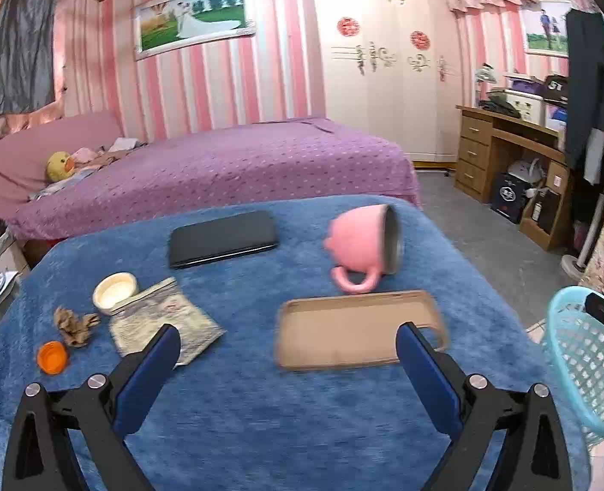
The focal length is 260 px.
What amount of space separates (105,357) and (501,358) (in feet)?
1.241

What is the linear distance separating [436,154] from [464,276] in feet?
8.712

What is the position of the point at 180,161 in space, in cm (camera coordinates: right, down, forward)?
(-54.2, -38.3, 106.0)

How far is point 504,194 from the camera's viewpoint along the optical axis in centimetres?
150.9

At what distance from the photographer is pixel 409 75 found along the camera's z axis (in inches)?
78.49

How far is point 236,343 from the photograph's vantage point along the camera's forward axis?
0.723 feet

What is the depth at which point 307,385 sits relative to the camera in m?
0.182

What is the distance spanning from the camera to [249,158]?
0.954 meters

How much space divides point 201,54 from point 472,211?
2899 mm

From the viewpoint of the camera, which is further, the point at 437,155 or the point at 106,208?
the point at 437,155

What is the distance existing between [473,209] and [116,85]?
366.9 cm

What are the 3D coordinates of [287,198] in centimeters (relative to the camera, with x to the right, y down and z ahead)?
(-5.5, -17.8, 98.7)

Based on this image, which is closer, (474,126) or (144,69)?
(474,126)

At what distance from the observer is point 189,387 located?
0.177m

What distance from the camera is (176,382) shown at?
0.590ft

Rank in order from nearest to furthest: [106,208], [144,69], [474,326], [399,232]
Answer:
1. [474,326]
2. [399,232]
3. [106,208]
4. [144,69]

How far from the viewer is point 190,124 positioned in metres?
2.471
